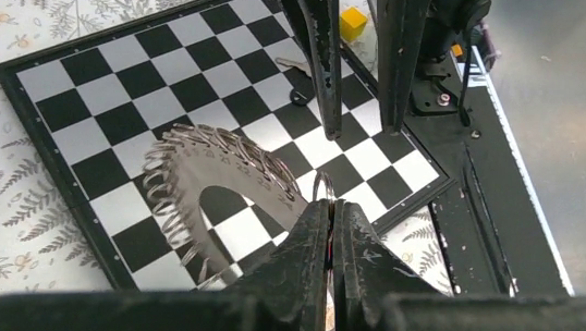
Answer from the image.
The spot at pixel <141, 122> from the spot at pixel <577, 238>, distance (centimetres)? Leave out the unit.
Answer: 45.9
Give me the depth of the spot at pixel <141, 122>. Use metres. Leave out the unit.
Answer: 0.437
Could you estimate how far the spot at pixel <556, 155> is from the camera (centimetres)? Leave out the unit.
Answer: 51.9
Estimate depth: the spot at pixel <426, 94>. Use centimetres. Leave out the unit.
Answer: 51.8
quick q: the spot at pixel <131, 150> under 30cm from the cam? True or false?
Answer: false
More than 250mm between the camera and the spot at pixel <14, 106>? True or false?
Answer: true
